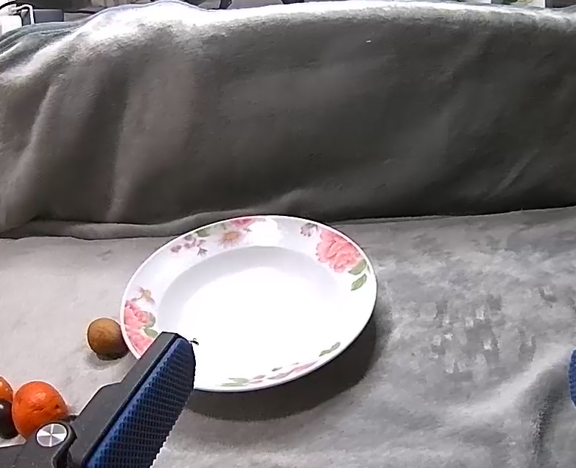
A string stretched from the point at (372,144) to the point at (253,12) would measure 15.8 centimeters.
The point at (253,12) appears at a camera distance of 35.7 centimeters.
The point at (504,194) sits 39.9 centimeters from the camera.
